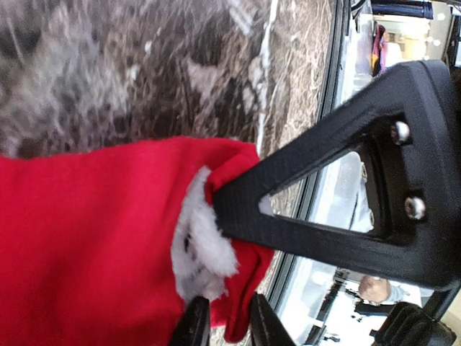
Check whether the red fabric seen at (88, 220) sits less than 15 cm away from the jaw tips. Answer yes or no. Yes
